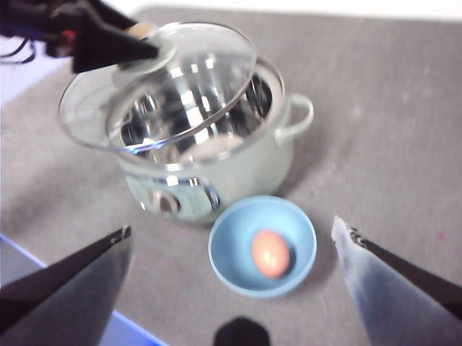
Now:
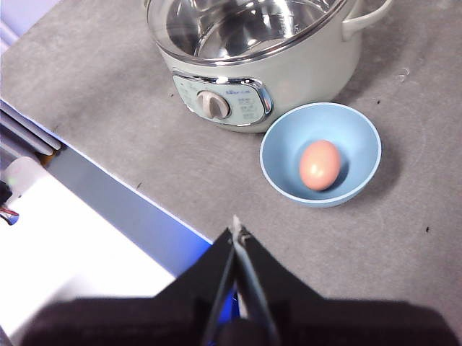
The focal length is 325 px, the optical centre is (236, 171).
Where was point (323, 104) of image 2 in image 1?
[263, 198]
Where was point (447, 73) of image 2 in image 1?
[366, 169]
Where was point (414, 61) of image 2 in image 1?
[338, 158]
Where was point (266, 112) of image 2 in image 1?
[213, 206]
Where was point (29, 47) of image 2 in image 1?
out of view
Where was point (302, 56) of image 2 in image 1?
[243, 159]
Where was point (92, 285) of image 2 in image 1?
out of view
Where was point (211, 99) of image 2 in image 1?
[162, 196]
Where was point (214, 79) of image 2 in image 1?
[164, 179]
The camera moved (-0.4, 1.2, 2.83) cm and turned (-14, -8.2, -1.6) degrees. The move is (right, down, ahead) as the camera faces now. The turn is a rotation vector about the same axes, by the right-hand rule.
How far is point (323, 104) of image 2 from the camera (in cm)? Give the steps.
Same point in image 1: (263, 198)
Lens distortion: small
Without the rotation = (263, 198) rotated by (14, 8.2, 1.6) degrees = (312, 119)
Parallax in y = 119 - 104 = 15 px
Pixels from centre = 119 - 171 = -52 px
Depth = (focal length * move down - pixels from centre * move ahead) / parallax = (325 * 1.2 - (-52) * 2.83) / 15 = (390 - (-147.16)) / 15 = 537.16 / 15 = 35.8 cm
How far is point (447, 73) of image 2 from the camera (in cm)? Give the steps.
Same point in image 1: (366, 169)
Lens distortion: small
Without the rotation = (366, 169) rotated by (14, 8.2, 1.6) degrees = (430, 89)
Parallax in x = 430 - 447 = -17 px
Pixels from centre = 430 - 236 = 194 px
Depth = (focal length * move right - pixels from centre * move ahead) / parallax = (325 * (-0.4) - 194 * 2.83) / (-17) = (-130 - 549.02) / (-17) = -679.02 / (-17) = 39.9 cm
